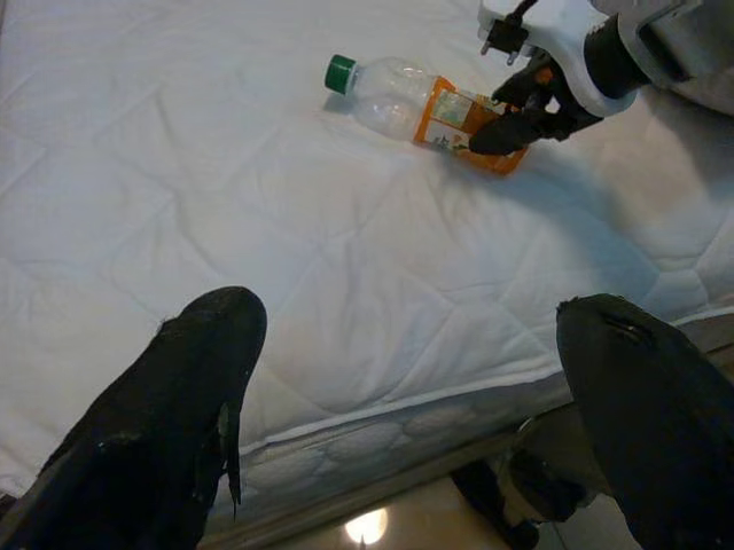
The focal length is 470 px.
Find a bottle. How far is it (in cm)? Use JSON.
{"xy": [401, 102], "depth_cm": 38.5}
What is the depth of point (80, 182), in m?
0.360
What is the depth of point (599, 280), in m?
0.365
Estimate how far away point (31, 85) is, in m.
0.415
